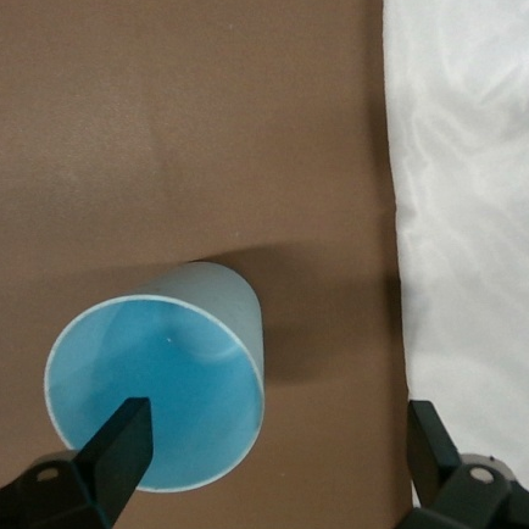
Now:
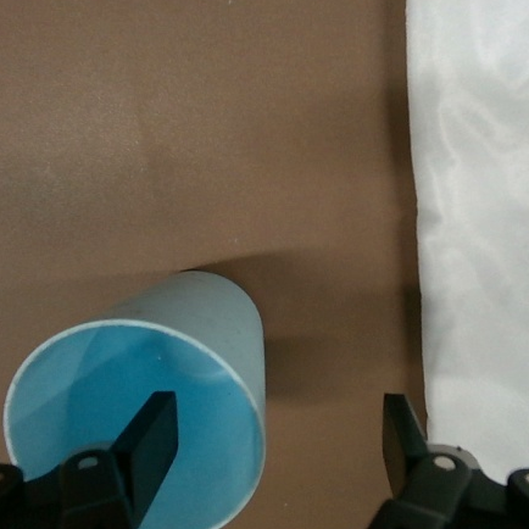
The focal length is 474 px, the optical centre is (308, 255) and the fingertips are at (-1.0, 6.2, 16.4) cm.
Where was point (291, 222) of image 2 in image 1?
[286, 218]
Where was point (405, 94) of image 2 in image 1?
[383, 105]
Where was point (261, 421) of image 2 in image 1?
[261, 390]
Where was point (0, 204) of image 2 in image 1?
[28, 203]
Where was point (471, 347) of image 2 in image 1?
[445, 327]
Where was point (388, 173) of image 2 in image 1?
[370, 174]
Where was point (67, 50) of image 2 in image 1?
[88, 68]
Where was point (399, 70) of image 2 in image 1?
[378, 84]
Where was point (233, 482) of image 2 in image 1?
[236, 437]
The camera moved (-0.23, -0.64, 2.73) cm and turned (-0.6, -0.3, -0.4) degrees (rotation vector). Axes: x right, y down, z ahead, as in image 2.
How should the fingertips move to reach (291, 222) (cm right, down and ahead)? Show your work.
Match in image 1: (286, 218)
Lens distortion: small
With the camera's turn undone = (286, 218) rotated by (0.6, 0.3, 0.4) degrees = (289, 213)
Disparity in y = 213 - 222 = -9 px, too small to triangulate
Depth by eye ≈ 20.3 cm
Right of the camera = (x - centre x) · depth / focal length = (291 - 308) · 20.3 / 474 = -0.7 cm
Down from the camera = (y - centre y) · depth / focal length = (222 - 255) · 20.3 / 474 = -1.4 cm
Offset = (right, down, depth) - fingertips = (-0.7, -1.4, 20.3) - (-1.0, 6.2, 16.4) = (0.3, -7.6, 3.9) cm
Is that point where the fingertips would close? no
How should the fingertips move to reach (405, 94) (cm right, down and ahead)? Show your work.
Match in image 1: (383, 105)
Lens distortion: small
With the camera's turn undone = (383, 105) rotated by (0.6, 0.3, 0.4) degrees = (387, 100)
Disparity in x = 387 - 405 = -18 px
Pixels from centre = 387 - 308 = 79 px
Depth = (focal length · move right - pixels from centre · move ahead) / disparity = (474 · (-0.23) - 79 · 2.73) / (-18) = (-109.02 - 215.67) / (-18) = -324.69 / (-18) = 18.0 cm
Right of the camera = (x - centre x) · depth / focal length = (405 - 308) · 18.0 / 474 = 3.7 cm
Down from the camera = (y - centre y) · depth / focal length = (94 - 255) · 18.0 / 474 = -6.1 cm
Offset = (right, down, depth) - fingertips = (3.7, -6.1, 18.0) - (-1.0, 6.2, 16.4) = (4.7, -12.3, 1.6) cm
Is that point where the fingertips would close? no
